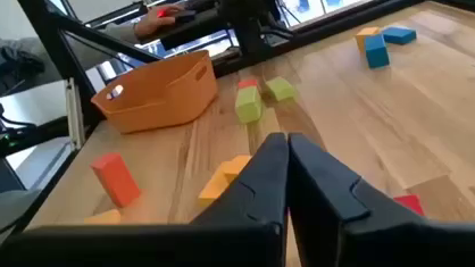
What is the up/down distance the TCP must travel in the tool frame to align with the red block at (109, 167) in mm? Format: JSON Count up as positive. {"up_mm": -187}
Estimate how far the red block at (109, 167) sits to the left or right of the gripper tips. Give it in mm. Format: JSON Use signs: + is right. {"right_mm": -184}
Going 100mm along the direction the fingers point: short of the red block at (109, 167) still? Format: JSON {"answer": true}
